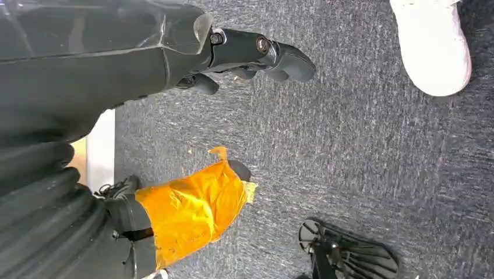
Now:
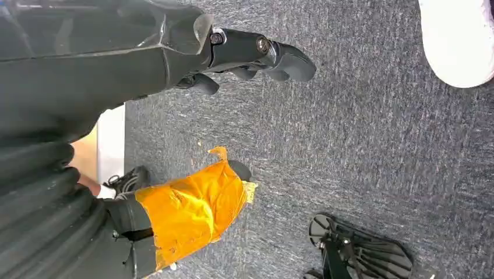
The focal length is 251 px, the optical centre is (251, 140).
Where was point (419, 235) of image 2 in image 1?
[403, 238]
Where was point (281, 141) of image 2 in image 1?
[270, 148]
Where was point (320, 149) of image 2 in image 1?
[308, 155]
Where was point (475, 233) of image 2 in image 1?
[454, 235]
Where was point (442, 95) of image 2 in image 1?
[420, 102]
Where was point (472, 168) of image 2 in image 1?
[450, 172]
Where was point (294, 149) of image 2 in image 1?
[283, 155]
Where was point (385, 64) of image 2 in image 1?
[368, 74]
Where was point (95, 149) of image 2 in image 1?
[85, 158]
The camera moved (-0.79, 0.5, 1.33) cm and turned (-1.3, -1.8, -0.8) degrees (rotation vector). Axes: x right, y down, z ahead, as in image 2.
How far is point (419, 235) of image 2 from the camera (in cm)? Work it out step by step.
In image 1: (403, 238)
Lens distortion: small
Without the rotation = (403, 238) rotated by (1.3, 1.8, 0.8) degrees = (411, 236)
Parallax in x = 411 - 419 = -8 px, too small to triangulate
Depth by eye ~ 52.7 cm
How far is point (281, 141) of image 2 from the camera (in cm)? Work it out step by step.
In image 1: (270, 148)
Lens distortion: small
Without the rotation = (270, 148) rotated by (1.3, 1.8, 0.8) degrees = (278, 143)
Parallax in x = 278 - 281 = -3 px, too small to triangulate
Depth by eye ~ 70.5 cm
